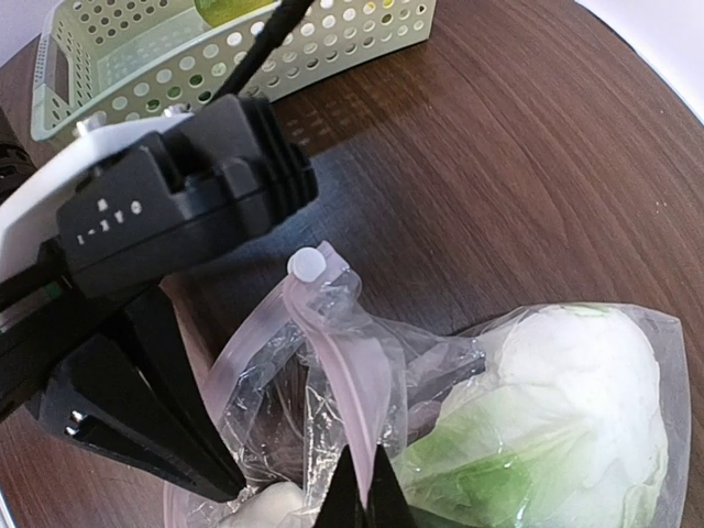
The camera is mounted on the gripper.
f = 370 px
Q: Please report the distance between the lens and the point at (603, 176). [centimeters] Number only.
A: 22.0
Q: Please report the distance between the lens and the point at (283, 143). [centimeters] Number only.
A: 6.5
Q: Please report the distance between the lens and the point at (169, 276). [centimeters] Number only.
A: 20.9
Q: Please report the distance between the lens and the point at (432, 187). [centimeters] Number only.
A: 22.0
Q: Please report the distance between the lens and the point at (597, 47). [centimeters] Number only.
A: 26.5
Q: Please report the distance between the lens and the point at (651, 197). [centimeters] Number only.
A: 21.4
